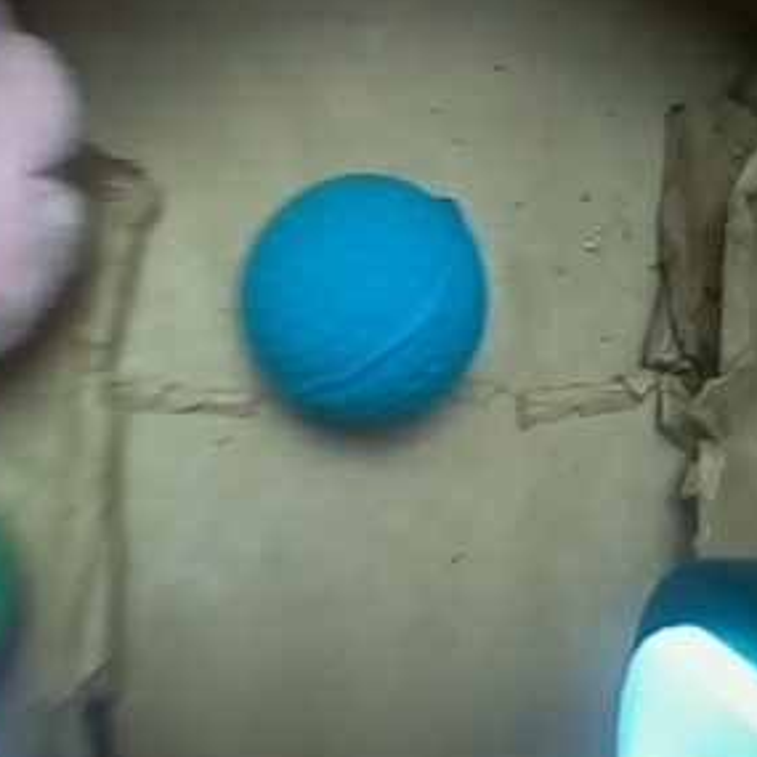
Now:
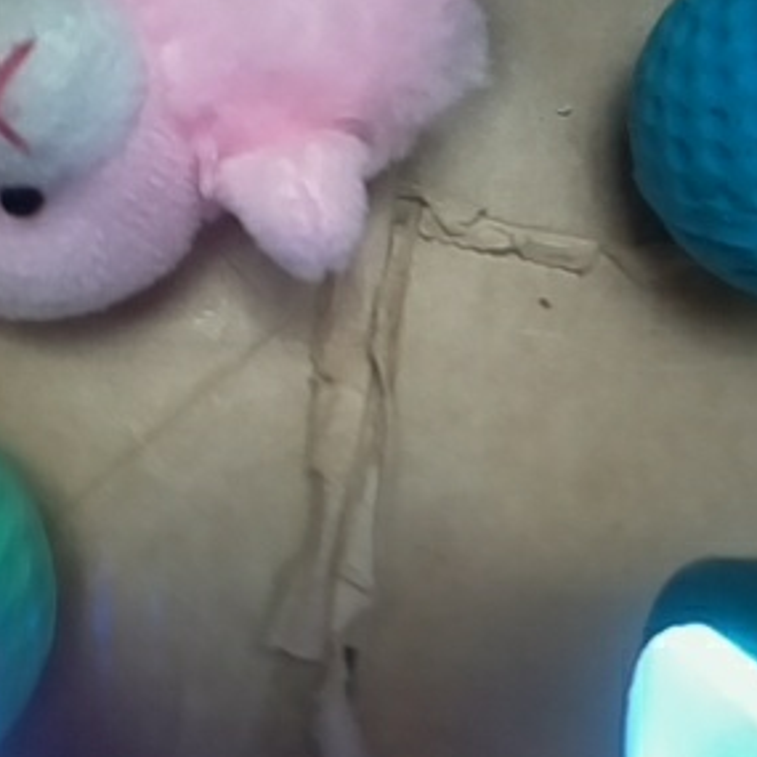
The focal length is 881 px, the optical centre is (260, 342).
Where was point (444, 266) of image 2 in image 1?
[148, 427]
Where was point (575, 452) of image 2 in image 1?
[256, 541]
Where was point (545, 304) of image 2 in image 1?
[222, 441]
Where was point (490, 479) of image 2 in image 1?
[198, 568]
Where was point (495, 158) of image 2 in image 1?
[176, 348]
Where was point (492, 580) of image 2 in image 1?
[210, 640]
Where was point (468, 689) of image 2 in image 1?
[203, 723]
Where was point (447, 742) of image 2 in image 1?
out of view
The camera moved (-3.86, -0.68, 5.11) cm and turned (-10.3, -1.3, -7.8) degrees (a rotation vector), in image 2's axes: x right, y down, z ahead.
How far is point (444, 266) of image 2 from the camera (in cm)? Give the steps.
Same point in image 1: (148, 427)
Lens distortion: small
Without the rotation = (148, 427) rotated by (10.3, 1.3, 7.8) degrees = (169, 254)
Parallax in x = 169 - 444 = -275 px
Pixels from centre = 169 - 260 = -91 px
Depth = (focal length · move right - pixels from centre · move ahead) / parallax = (881 · (-3.86) - (-91) · 5.11) / (-275) = (-3400.66 - (-465.01)) / (-275) = -2935.65 / (-275) = 10.7 cm
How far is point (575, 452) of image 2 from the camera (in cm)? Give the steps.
Same point in image 1: (256, 541)
Lens distortion: small
Without the rotation = (256, 541) rotated by (10.3, 1.3, 7.8) degrees = (260, 379)
Parallax in x = 260 - 575 = -315 px
Pixels from centre = 260 - 260 = 0 px
Depth = (focal length · move right - pixels from centre · move ahead) / parallax = (881 · (-3.86) - 0 · 5.11) / (-315) = (-3400.66 - 0) / (-315) = -3400.66 / (-315) = 10.8 cm
